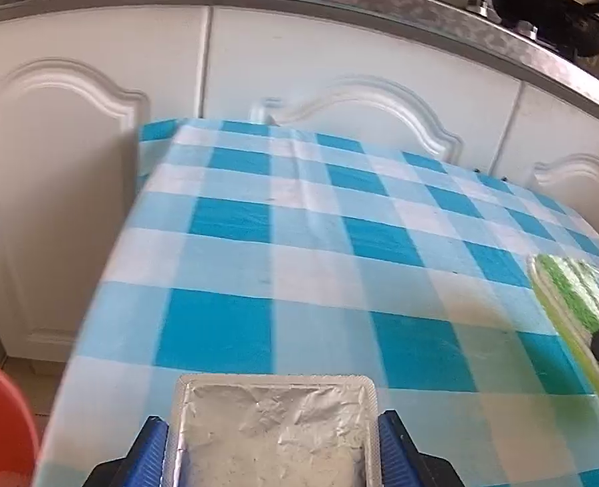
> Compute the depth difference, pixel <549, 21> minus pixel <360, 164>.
The distance from the camera to pixel <549, 21> minus the distance to pixel <360, 164> comes out to 15.4 cm.
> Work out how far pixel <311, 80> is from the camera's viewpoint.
Pixel <311, 80> lies at roughly 47.4 cm from the camera.
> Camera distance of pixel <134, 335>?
By my estimate, pixel <134, 335> is 18.4 cm from the camera.
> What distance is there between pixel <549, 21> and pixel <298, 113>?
A string stretched from pixel <549, 21> to pixel <298, 113> would measure 57.2 cm.
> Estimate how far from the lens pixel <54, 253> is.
Along the camera's viewing axis, pixel <54, 253> is 55.6 cm out.
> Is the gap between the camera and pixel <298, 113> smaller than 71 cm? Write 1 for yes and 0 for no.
1
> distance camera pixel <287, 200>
Pixel <287, 200> has a depth from the camera of 33.4 cm.
